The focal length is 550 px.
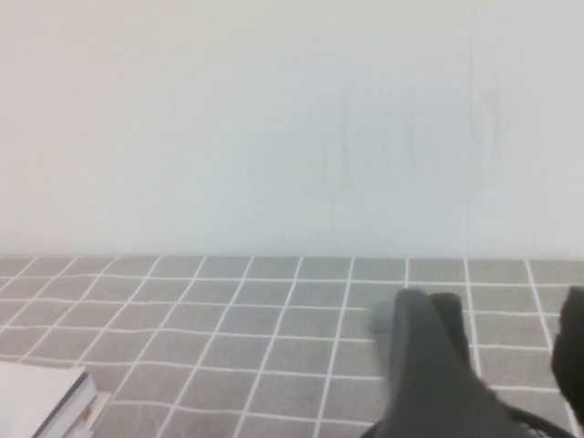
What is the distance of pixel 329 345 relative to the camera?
418 mm

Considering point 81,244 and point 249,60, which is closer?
point 249,60

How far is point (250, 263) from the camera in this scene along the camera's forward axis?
0.561 metres

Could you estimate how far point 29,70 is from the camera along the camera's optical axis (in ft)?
1.733

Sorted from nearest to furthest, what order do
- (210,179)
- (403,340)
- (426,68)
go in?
(403,340)
(426,68)
(210,179)

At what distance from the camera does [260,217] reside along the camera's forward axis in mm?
546

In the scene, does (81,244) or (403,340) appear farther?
(81,244)

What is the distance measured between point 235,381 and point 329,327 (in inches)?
3.48

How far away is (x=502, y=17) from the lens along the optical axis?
0.401 metres

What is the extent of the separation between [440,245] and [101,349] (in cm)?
31.0

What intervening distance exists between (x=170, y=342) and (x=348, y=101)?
0.249 metres

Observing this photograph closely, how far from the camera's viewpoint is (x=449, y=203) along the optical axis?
48.5cm

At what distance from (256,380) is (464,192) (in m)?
0.237

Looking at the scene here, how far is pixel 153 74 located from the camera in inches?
19.53

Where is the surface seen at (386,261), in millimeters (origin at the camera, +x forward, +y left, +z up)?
(522, -96, -34)

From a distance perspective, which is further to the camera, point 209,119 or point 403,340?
point 209,119

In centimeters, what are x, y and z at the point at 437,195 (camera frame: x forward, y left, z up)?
(48.5, -13.4, 2.6)

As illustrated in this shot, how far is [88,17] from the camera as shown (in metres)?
0.483

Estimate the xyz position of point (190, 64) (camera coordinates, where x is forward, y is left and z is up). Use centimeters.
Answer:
(48.2, 8.2, 14.0)

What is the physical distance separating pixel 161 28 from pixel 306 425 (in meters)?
0.338

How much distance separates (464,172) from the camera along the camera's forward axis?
1.535ft

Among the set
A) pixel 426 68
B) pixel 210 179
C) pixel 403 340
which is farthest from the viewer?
pixel 210 179

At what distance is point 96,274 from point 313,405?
0.328 meters
